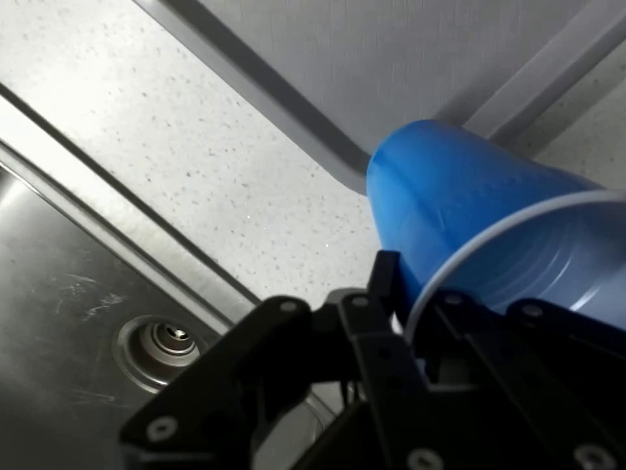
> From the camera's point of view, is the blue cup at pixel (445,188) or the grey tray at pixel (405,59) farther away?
The grey tray.
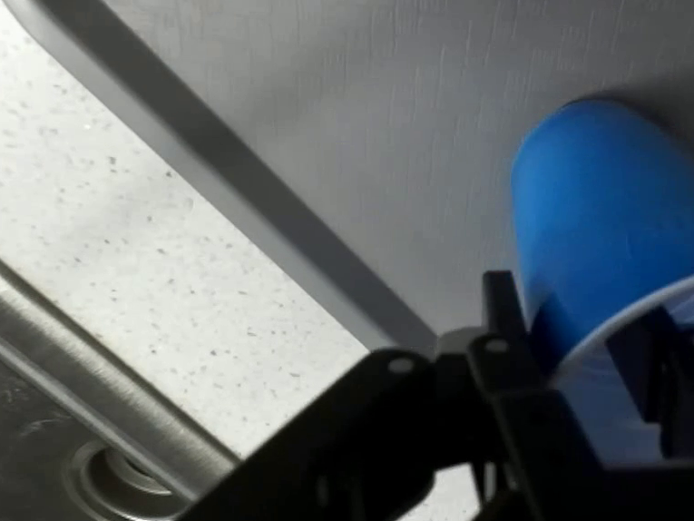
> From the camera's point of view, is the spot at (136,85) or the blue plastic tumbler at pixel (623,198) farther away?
The spot at (136,85).
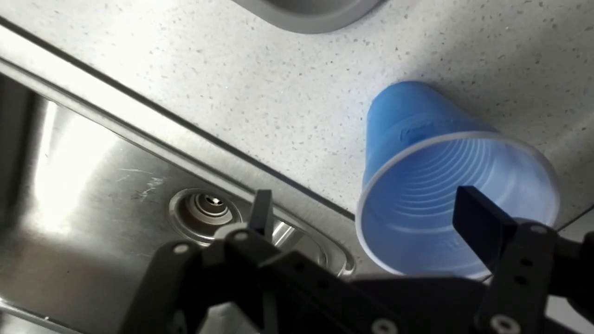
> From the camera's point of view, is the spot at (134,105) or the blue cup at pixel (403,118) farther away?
The spot at (134,105).
